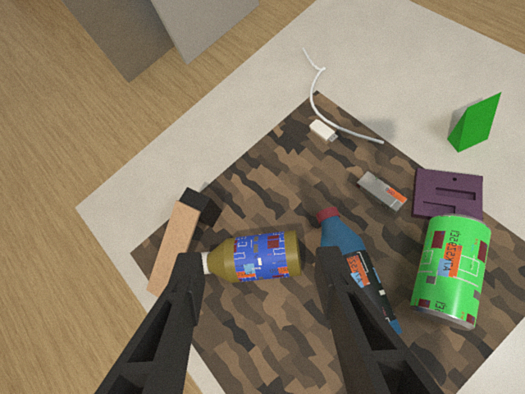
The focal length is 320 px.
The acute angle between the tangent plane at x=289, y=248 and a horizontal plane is 1°.
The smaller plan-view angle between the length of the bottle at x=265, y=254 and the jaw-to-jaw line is 2°.
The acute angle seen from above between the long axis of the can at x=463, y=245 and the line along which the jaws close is 66°.
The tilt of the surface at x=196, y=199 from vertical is 90°.
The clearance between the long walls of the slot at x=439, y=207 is 1.3 centimeters.
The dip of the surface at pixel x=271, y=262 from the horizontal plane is 28°.
